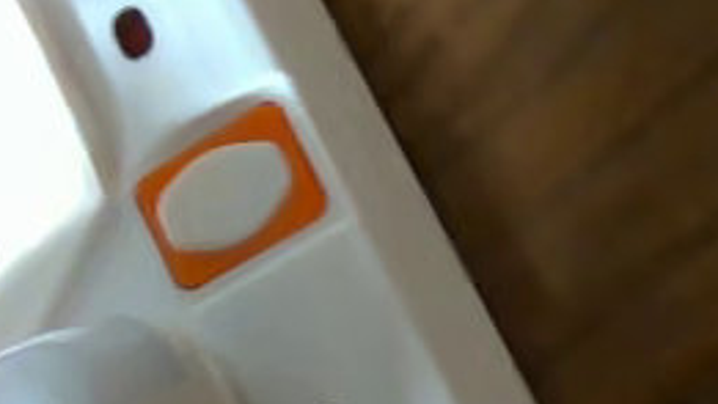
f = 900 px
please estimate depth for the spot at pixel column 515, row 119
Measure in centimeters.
11.3 centimeters
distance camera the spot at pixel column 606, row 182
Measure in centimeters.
10.7 centimeters
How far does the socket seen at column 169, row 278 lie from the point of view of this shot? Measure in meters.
0.112 meters
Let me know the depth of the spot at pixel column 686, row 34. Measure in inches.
3.9 inches
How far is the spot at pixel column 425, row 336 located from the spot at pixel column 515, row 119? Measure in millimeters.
31 millimeters
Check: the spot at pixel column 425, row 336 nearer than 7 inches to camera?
Yes
